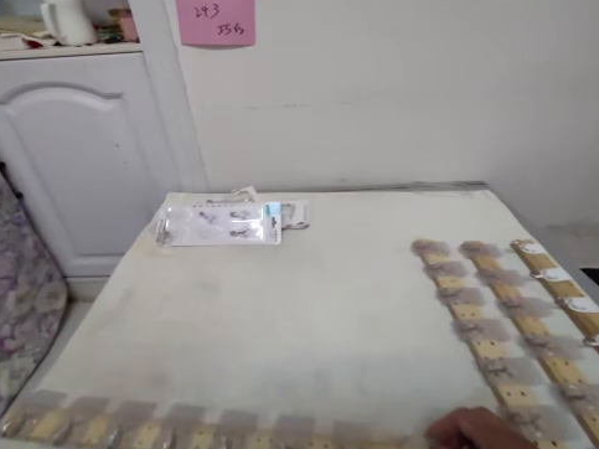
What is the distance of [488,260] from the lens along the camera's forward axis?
2.156 feet

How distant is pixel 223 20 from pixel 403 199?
56.7 cm

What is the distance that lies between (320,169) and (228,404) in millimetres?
561

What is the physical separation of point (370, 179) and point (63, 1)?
0.785 m

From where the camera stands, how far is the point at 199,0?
0.579 meters

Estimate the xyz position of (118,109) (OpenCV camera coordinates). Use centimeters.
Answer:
(-36.4, -30.1, 74.9)

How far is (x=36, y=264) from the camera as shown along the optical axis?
1.045 meters

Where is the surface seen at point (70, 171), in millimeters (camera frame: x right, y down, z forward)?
(-524, -158, 893)

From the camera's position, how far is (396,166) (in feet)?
2.831

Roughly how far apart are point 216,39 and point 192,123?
0.742 ft

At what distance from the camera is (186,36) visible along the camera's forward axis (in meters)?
0.630

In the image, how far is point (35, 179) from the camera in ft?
3.027

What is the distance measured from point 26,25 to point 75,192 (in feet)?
1.609

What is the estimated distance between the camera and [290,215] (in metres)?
0.791

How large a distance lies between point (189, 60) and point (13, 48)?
14.52 inches

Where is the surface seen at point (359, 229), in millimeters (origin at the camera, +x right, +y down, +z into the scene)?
(105, 6, 747)

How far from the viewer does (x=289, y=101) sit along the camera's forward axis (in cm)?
73.2

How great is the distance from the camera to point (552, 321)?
560mm
